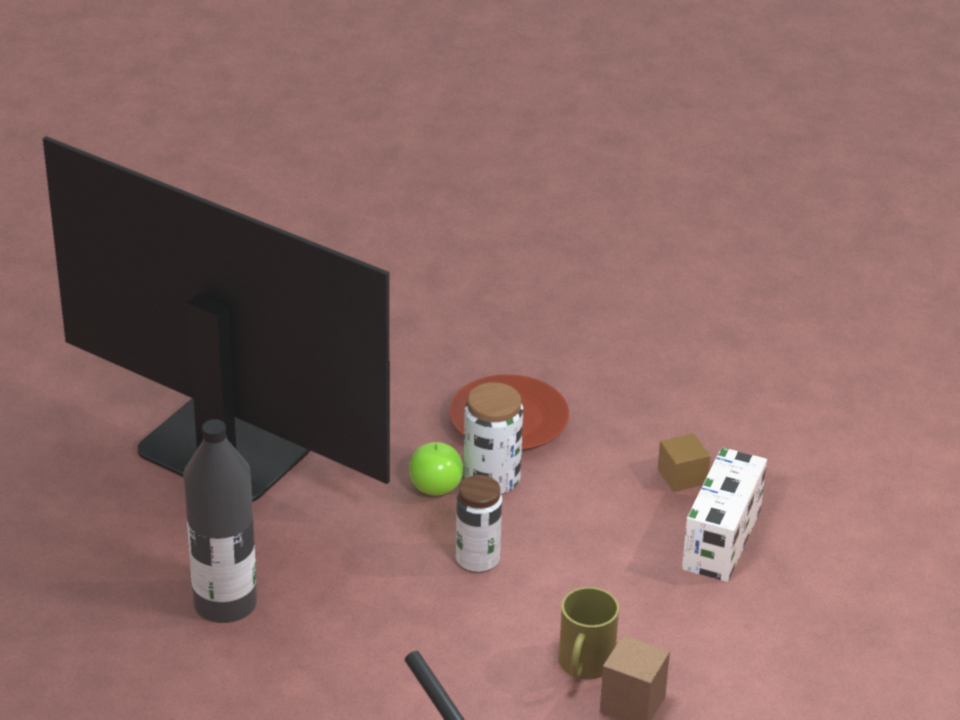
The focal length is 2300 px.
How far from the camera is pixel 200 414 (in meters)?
3.372

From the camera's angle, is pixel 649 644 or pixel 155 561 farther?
pixel 155 561

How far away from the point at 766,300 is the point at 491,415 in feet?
2.258

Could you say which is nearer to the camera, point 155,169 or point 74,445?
point 74,445

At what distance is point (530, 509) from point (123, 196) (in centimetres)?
73.6

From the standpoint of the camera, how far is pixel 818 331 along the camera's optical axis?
3.700 metres

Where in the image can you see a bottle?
[220,528]

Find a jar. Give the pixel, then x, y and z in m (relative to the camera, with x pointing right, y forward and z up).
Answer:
[493,434], at (0.019, 3.291, -0.106)

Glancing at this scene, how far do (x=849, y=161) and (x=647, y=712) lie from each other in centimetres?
144.4

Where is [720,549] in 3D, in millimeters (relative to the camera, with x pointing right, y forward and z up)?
(334, 3201, -263)

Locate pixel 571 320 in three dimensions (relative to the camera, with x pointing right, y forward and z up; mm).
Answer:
(147, 3709, 64)

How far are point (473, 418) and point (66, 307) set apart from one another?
0.655 meters

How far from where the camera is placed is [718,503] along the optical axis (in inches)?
126.55

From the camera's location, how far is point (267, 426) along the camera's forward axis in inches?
131.65

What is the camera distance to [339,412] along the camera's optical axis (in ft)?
10.624

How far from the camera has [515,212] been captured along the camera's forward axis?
12.961 feet

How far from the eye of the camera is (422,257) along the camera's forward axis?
383.9cm

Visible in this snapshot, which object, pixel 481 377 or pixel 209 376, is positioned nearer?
pixel 209 376

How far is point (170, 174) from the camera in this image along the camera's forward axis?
4.022 meters
